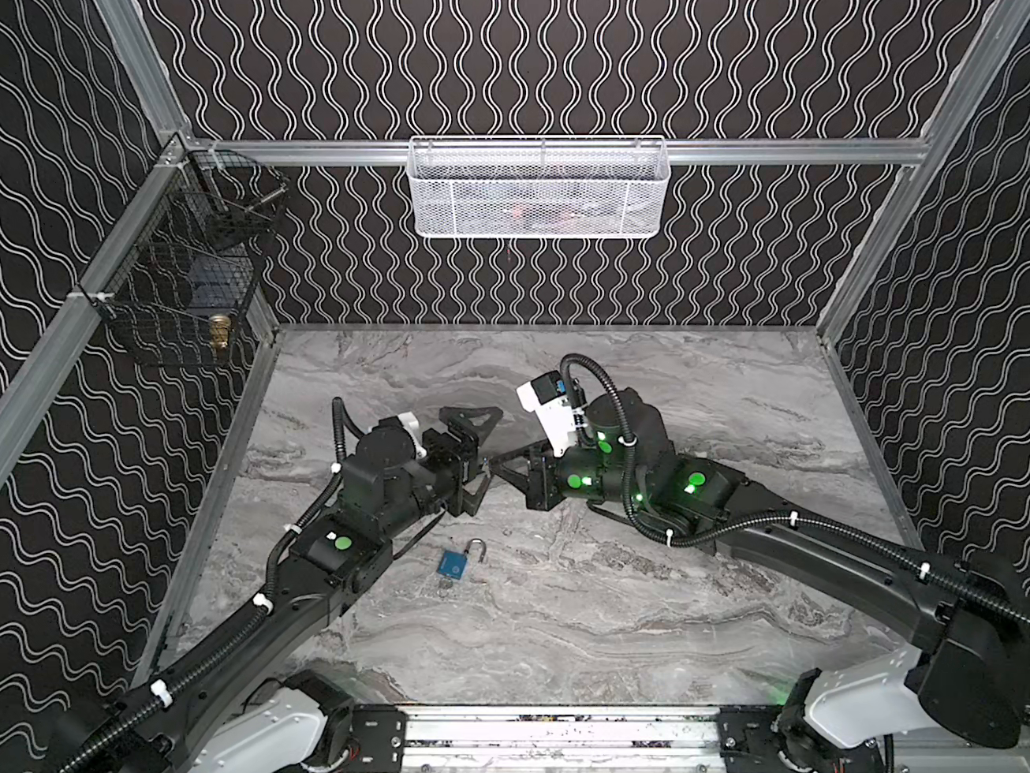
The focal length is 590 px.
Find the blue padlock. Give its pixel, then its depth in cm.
(453, 565), 90.2 cm
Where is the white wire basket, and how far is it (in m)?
(609, 193), 0.958 m
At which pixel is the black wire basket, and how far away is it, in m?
(180, 292), 0.945 m
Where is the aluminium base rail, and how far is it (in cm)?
(394, 744), 75.1 cm
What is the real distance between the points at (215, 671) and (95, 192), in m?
0.65
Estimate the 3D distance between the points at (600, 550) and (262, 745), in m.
0.53
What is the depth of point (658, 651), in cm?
83.9
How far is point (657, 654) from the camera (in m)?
0.83
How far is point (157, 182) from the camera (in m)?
0.87
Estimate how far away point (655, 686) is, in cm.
80.6
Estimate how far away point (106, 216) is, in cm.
78.3
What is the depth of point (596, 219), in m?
0.91
